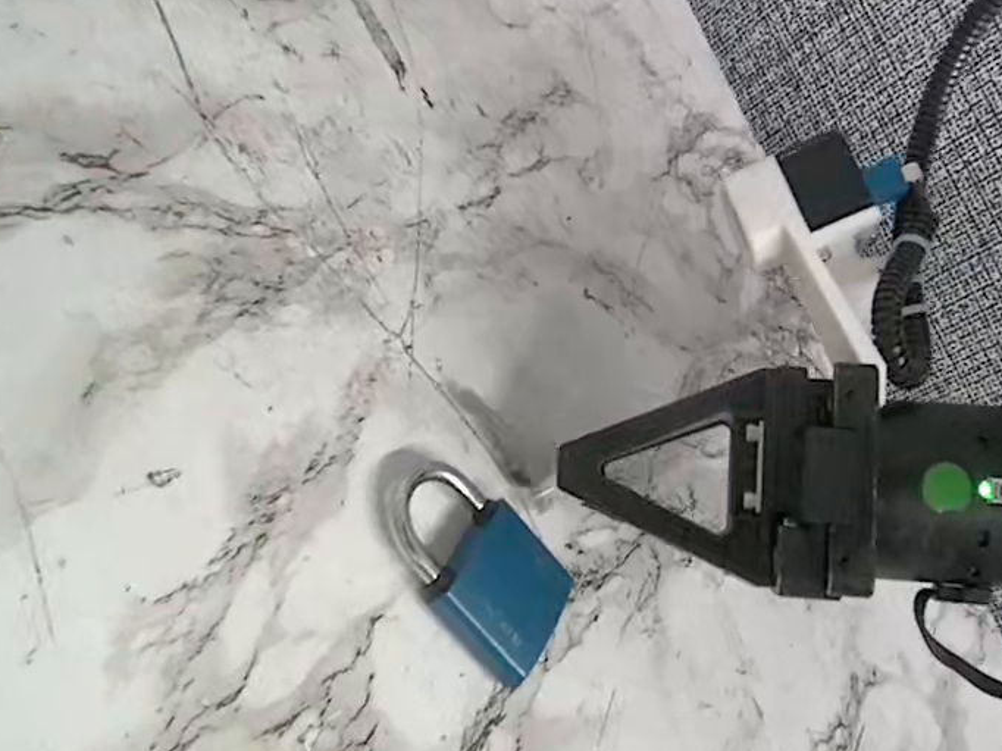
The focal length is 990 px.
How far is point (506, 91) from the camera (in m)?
0.458
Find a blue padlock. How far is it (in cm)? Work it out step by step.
Position in the image: (504, 588)
Endpoints: (437, 609), (526, 525)
Apparent span = √((526 − 437)² + (609 − 525)²) = 122 px
Physical span ≈ 4.0 cm
Distance = focal length × physical span / apparent span = 990 × 4.0 / 122 = 32.5 cm
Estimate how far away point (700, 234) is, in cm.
53.6
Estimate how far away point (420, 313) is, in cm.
36.3
